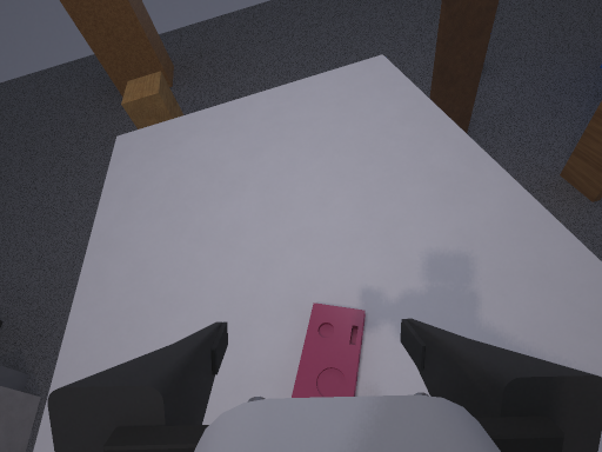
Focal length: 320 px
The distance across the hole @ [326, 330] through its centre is 20 mm.
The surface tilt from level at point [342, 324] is 0 deg.
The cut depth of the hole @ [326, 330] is 6 mm.
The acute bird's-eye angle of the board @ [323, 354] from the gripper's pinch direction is 75 deg.
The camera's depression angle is 49 deg.
